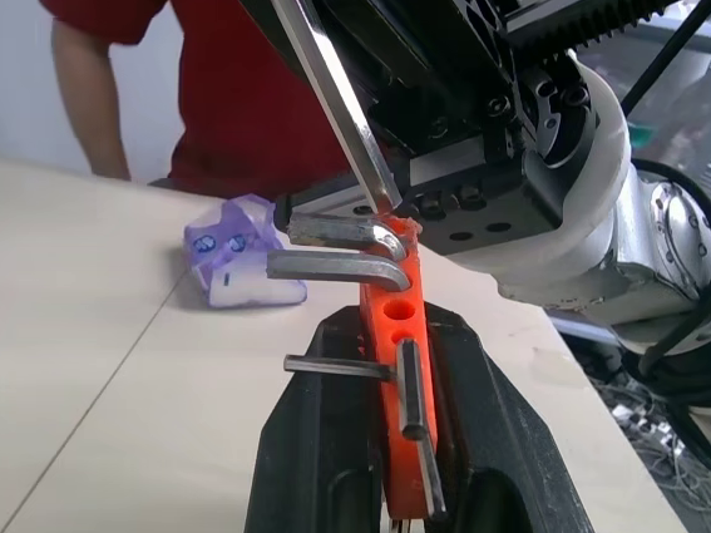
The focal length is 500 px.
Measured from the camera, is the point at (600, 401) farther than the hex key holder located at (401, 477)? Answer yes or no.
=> Yes
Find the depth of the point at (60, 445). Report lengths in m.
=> I'd say 0.268 m.
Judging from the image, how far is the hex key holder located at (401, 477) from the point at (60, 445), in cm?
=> Just about 27.8 cm.
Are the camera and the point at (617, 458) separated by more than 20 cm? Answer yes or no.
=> Yes
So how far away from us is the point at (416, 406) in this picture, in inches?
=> The point at (416, 406) sits about 2.4 in away.
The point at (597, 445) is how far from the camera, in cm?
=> I'd say 37.7 cm.
